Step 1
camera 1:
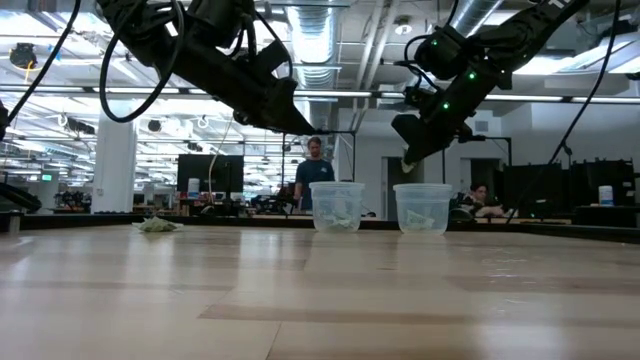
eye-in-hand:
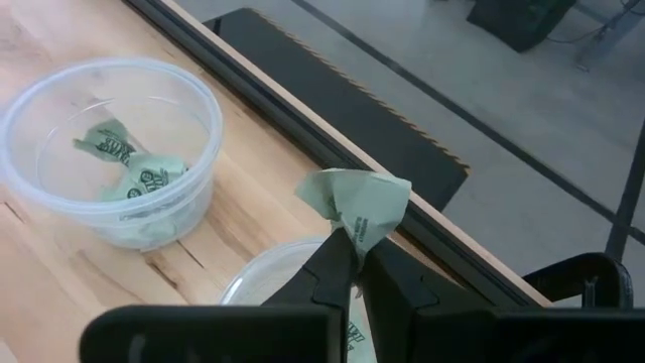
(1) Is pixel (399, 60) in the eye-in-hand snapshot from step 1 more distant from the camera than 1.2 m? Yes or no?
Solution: Yes
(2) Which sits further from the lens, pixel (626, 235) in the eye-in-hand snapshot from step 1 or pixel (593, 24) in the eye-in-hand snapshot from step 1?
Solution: Pixel (593, 24) in the eye-in-hand snapshot from step 1
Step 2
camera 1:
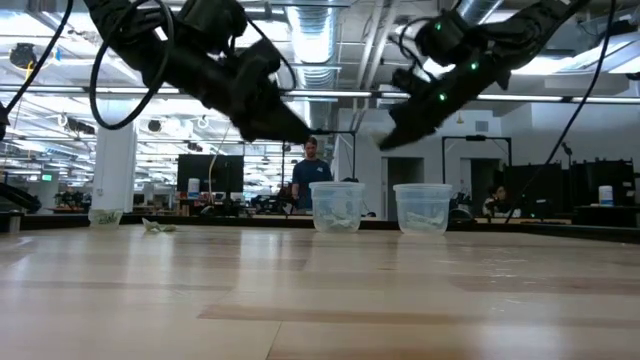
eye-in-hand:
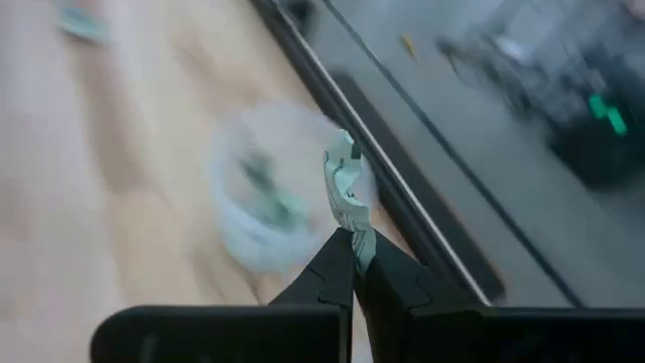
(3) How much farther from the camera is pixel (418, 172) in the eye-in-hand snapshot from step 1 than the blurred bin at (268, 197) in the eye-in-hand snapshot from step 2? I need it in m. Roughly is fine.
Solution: 1.2 m
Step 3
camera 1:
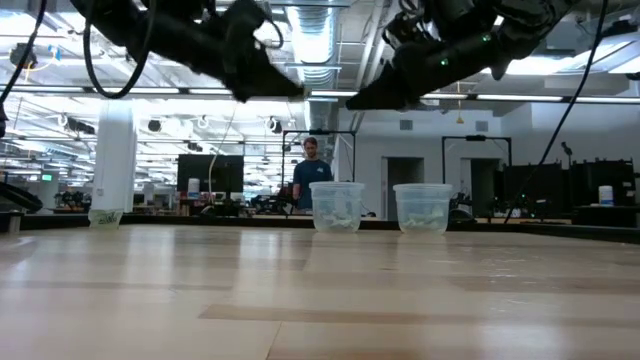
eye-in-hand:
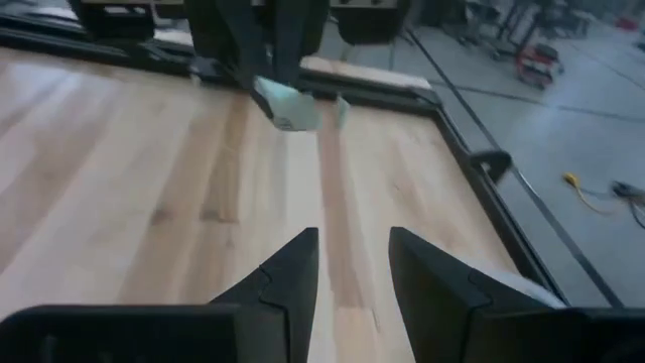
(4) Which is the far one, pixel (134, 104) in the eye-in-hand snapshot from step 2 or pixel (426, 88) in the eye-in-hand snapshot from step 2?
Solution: Pixel (426, 88) in the eye-in-hand snapshot from step 2
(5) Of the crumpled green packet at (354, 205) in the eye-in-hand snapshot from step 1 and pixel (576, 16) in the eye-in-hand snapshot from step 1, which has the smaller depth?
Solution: The crumpled green packet at (354, 205) in the eye-in-hand snapshot from step 1
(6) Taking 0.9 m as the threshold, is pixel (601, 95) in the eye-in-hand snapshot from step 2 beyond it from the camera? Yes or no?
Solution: Yes
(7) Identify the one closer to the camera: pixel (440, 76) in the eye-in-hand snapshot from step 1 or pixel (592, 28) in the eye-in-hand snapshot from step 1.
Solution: Pixel (440, 76) in the eye-in-hand snapshot from step 1
